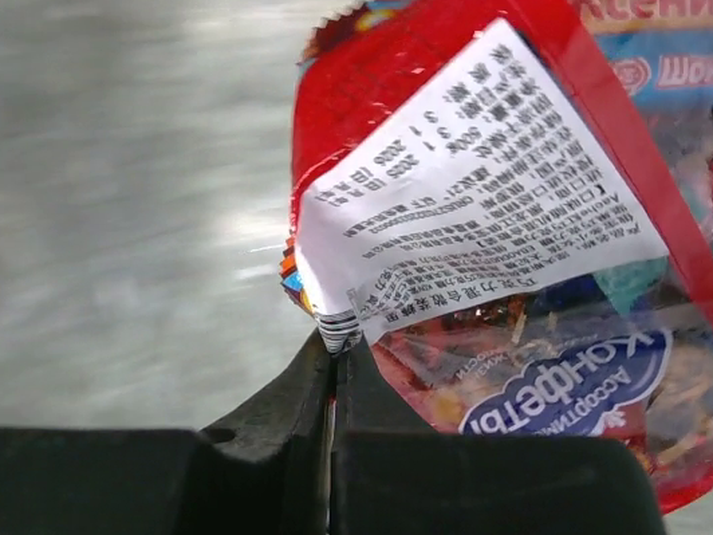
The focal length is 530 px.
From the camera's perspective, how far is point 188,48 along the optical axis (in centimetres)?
23.1

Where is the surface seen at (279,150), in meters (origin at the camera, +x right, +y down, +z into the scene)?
(-0.034, -0.052, 0.236)

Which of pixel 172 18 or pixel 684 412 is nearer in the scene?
pixel 684 412

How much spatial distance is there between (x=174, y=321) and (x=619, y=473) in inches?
10.96

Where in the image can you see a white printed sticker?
(481, 184)

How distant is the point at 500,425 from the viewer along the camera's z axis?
0.504 feet

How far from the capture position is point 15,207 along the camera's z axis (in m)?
0.285

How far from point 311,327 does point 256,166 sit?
0.083 metres

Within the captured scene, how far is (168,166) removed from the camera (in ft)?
0.831

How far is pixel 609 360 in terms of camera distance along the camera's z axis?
153 millimetres

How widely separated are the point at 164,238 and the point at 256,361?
0.080 metres

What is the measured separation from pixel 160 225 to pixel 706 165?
232 mm

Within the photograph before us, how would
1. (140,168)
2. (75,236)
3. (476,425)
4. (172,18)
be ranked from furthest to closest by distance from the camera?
(75,236) → (140,168) → (172,18) → (476,425)

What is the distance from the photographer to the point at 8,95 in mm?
262

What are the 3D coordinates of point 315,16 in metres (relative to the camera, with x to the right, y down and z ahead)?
(-0.016, -0.101, 0.213)

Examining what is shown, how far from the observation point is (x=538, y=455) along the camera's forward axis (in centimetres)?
3.3

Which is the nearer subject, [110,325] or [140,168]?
[140,168]

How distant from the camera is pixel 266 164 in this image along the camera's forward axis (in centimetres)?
24.0
